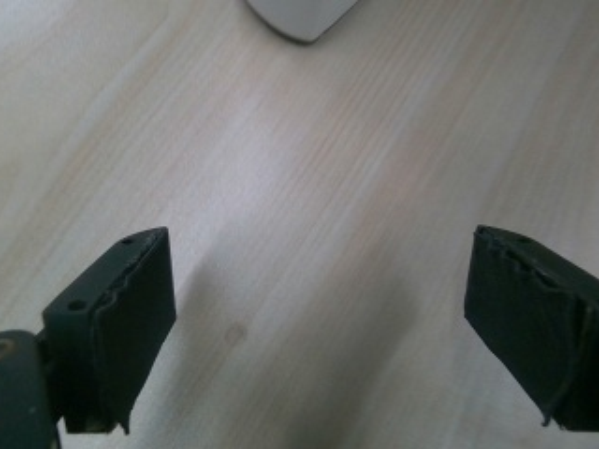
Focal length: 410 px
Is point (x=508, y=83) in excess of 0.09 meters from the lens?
yes
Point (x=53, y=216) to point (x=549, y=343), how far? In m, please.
As the crow flies, point (x=53, y=216) to point (x=549, y=343) is 0.129 meters.
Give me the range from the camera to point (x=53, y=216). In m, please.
From where the picture was taken, point (x=53, y=216) is about 0.120 meters away.
